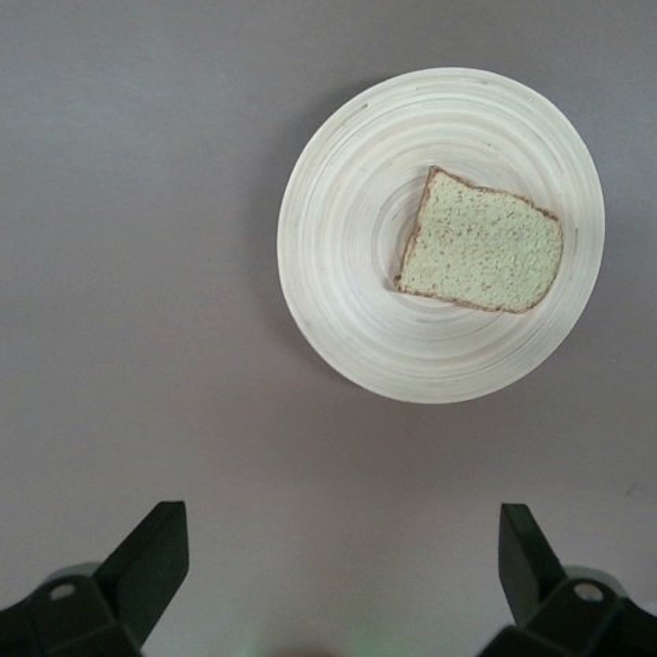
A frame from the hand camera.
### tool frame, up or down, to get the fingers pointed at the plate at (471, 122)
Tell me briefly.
You'd move up.

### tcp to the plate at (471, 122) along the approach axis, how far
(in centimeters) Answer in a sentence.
The forward offset of the plate at (471, 122) from the gripper's fingertips along the tool axis is 31.7 centimeters.

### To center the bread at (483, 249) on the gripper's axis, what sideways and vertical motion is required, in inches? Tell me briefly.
Move 4.3 inches to the right and 4.4 inches up.

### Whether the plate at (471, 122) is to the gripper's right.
Yes.

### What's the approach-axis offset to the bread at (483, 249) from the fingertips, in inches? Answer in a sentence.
Depth-wise, along the approach, the bread at (483, 249) lies in front of the fingers by 13.3 inches.

